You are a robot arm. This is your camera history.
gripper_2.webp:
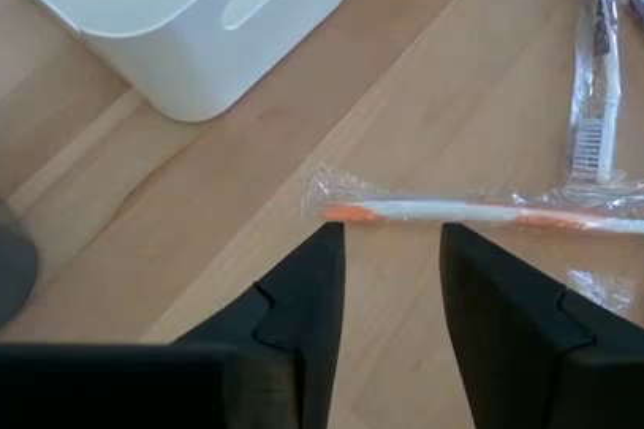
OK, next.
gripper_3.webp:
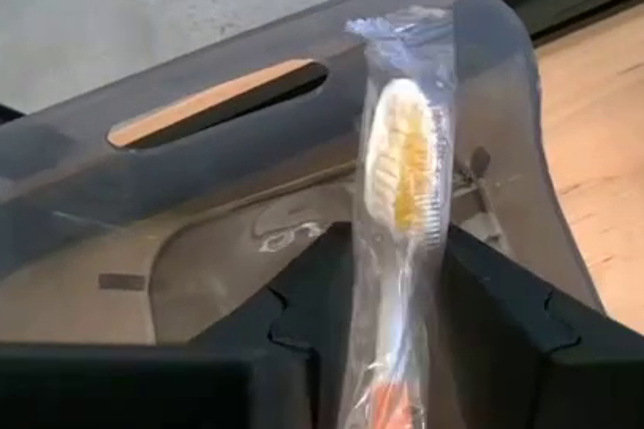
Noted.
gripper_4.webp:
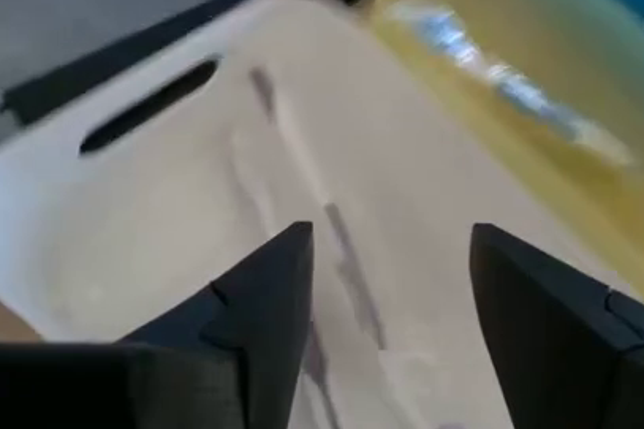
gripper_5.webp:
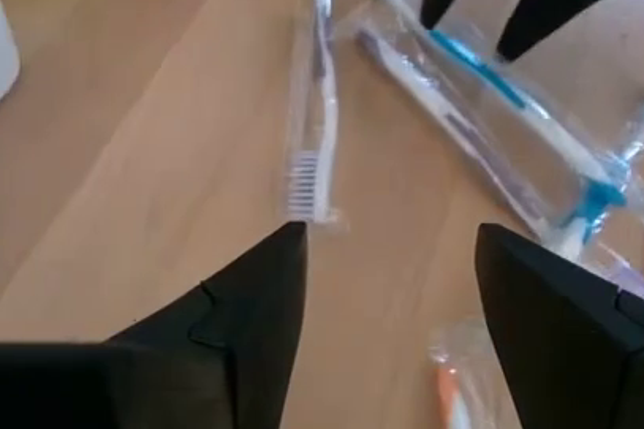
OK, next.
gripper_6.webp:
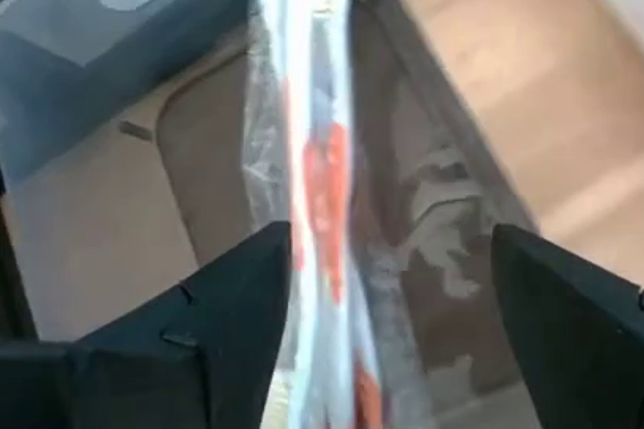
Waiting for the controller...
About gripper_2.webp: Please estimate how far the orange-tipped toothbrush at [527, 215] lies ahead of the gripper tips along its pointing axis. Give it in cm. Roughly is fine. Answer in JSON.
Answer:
{"estimate_cm": 10}
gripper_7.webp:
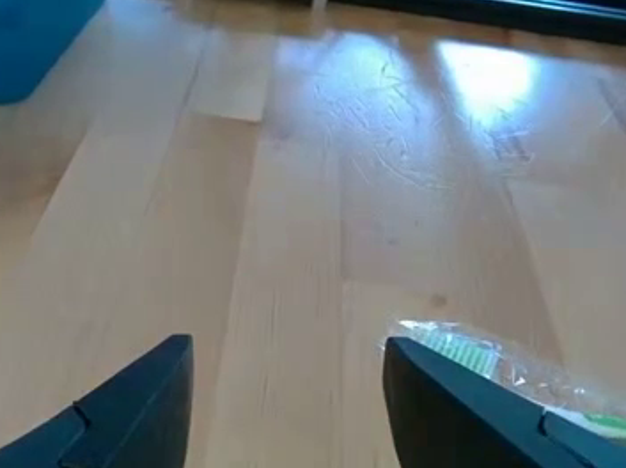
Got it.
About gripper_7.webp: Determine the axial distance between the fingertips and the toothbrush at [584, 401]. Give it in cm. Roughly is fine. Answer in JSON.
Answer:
{"estimate_cm": 10}
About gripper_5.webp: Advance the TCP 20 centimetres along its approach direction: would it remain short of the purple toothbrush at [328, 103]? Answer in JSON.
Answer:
{"estimate": false}
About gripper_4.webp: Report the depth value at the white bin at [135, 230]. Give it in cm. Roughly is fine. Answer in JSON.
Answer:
{"estimate_cm": 20}
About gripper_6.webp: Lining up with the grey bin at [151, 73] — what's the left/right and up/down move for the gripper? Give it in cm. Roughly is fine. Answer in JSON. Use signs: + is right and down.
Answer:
{"right_cm": -10, "down_cm": -1}
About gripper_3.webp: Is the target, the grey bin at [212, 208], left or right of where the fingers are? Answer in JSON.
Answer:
{"estimate": "left"}
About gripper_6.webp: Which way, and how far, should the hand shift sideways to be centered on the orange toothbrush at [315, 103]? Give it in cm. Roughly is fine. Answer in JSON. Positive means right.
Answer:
{"right_cm": -2}
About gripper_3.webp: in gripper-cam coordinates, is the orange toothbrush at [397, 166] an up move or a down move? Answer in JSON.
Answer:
{"estimate": "up"}
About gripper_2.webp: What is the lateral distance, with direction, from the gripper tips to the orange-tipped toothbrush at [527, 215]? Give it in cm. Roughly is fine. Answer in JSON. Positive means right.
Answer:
{"right_cm": 7}
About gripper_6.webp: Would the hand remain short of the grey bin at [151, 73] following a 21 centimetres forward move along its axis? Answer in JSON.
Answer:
{"estimate": false}
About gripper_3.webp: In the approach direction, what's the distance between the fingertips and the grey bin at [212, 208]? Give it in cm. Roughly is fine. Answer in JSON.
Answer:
{"estimate_cm": 7}
